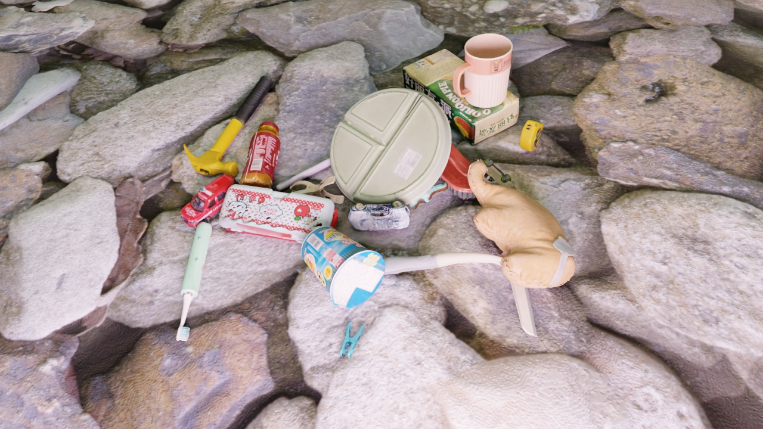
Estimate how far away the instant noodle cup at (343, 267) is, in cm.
83.0
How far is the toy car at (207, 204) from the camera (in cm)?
97.9
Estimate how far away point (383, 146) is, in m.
0.95
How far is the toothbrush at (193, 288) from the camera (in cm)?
87.4
